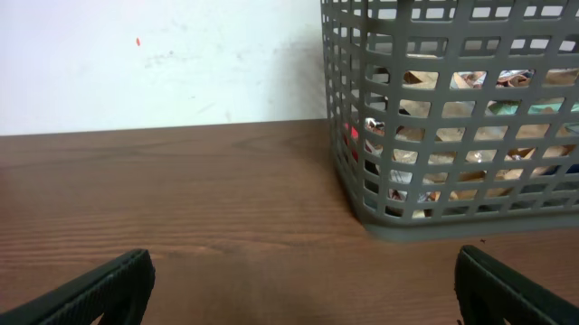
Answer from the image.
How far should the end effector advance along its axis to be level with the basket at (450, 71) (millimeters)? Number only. 137
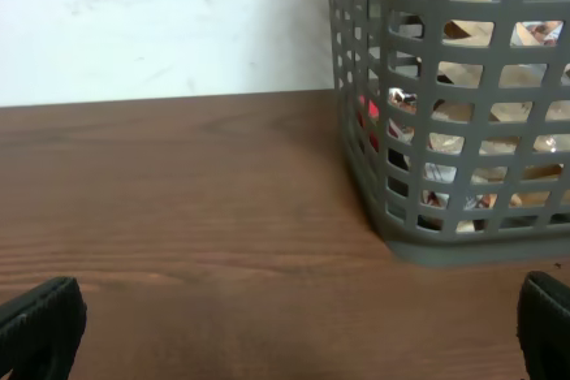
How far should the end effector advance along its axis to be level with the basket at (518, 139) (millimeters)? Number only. 164
